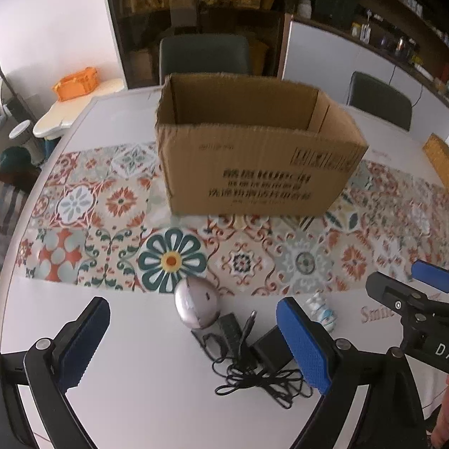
estimated 3D distance, the silver mouse at (196,304) to the cardboard box at (252,168)	157mm
gripper opening for the silver mouse	49mm
distance from camera to the white table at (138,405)	199mm
